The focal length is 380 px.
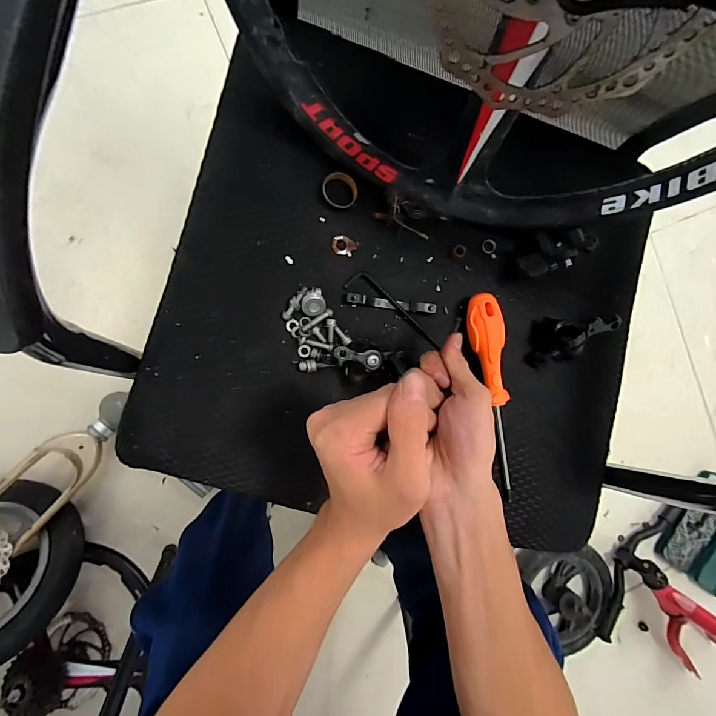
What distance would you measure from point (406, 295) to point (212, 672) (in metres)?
0.316

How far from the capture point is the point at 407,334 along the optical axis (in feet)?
1.205

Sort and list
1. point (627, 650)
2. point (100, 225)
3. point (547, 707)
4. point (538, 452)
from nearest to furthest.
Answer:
1. point (547, 707)
2. point (538, 452)
3. point (100, 225)
4. point (627, 650)

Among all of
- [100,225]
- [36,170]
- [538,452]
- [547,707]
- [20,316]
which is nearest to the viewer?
[20,316]

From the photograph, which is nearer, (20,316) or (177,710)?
(20,316)

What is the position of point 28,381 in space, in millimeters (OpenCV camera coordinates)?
(-692, 50, 794)

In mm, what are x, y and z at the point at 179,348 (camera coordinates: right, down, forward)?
(-154, -8, 326)

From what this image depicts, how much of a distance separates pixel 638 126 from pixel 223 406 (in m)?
0.514

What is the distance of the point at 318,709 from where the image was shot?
93.3 cm

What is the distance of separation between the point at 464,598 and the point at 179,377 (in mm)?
279

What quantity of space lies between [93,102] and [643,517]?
4.879 feet

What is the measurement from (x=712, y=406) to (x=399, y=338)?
105.8cm

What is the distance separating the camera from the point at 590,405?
39.7 cm

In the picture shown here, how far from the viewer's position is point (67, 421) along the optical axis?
797 millimetres

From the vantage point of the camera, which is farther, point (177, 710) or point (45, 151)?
point (45, 151)

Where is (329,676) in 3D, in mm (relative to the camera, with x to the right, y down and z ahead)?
(-72, 813, 964)

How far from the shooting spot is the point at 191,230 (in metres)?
0.336

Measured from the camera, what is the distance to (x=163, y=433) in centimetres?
32.1

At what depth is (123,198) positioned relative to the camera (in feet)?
2.655

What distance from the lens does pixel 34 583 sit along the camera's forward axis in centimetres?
62.4

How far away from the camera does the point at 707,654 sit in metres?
0.929

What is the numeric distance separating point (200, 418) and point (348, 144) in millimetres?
272

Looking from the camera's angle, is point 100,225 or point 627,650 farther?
point 627,650
